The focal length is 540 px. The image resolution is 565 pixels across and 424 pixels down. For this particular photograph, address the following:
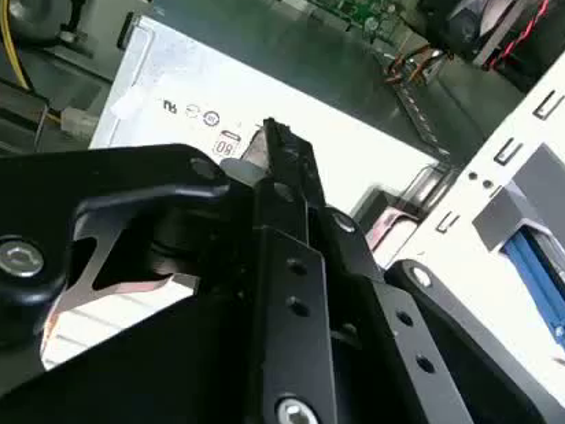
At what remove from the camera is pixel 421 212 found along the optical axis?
23.7 cm

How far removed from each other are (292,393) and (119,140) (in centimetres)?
17.7

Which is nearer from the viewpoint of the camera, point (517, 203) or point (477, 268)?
point (517, 203)

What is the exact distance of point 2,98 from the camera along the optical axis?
0.697 ft

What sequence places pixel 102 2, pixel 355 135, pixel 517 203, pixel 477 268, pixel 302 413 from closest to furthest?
1. pixel 302 413
2. pixel 355 135
3. pixel 102 2
4. pixel 517 203
5. pixel 477 268

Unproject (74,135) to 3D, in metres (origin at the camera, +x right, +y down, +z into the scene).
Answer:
(-0.112, -0.041, 0.284)

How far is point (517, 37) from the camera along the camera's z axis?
19.9 cm

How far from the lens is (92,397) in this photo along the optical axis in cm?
6.3

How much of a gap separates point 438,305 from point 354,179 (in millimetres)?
127

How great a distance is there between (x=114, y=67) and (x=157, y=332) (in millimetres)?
314

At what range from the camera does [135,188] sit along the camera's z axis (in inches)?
3.77

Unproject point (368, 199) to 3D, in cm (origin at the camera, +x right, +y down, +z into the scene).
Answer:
(3.7, -0.6, 23.9)

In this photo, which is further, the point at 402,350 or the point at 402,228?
the point at 402,228

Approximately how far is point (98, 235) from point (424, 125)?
198 millimetres

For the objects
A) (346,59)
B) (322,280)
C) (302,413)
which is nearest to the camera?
(302,413)

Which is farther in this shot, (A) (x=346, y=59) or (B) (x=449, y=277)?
(B) (x=449, y=277)

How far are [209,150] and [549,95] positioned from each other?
13.0 centimetres

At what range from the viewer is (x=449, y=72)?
29.4 cm

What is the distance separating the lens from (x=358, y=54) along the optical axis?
1.048 ft

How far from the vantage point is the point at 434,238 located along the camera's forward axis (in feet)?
0.775

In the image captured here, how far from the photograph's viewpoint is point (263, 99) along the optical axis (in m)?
0.213

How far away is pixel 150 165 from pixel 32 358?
0.045 metres

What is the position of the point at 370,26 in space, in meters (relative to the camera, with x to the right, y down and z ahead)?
(0.054, -0.114, 0.335)
